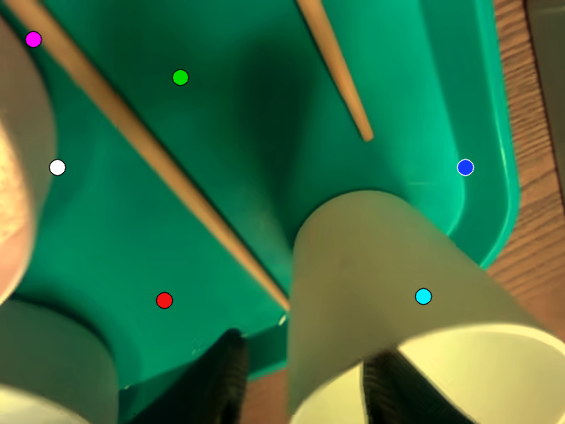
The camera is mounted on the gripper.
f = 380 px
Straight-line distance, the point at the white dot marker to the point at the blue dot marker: 0.154 m.
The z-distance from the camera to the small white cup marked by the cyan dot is 0.089 m.
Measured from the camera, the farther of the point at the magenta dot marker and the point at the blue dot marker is the point at the blue dot marker.
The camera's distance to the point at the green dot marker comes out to 0.125 m.
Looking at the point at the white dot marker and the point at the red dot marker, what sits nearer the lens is the point at the white dot marker.
